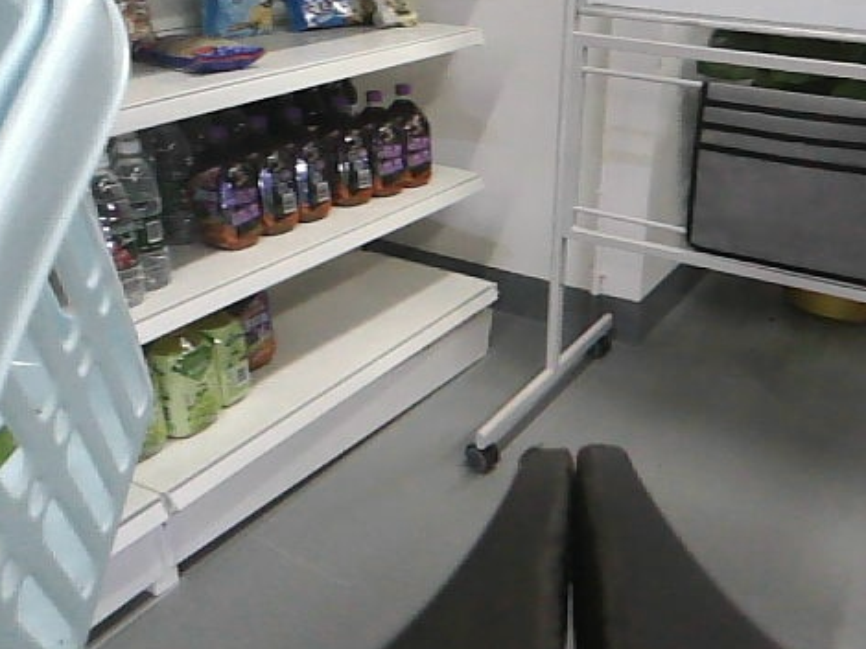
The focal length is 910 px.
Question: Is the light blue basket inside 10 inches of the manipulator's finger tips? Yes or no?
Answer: yes

